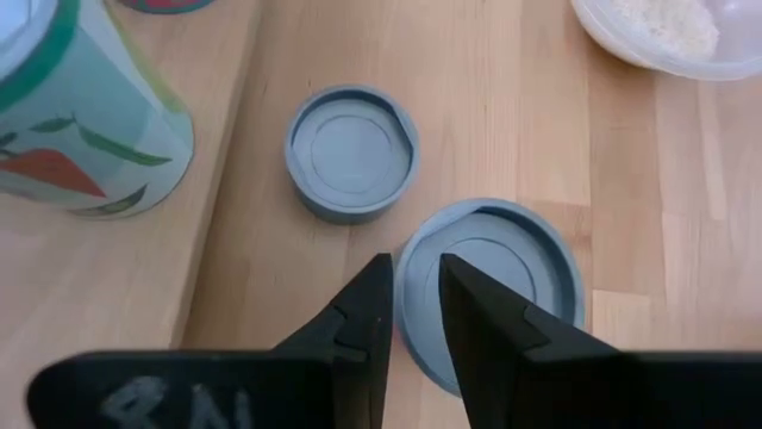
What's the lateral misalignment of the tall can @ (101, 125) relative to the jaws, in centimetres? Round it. left by 8 cm
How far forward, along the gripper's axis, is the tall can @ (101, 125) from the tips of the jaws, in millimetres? about 7 mm
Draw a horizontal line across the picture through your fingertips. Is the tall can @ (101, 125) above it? yes
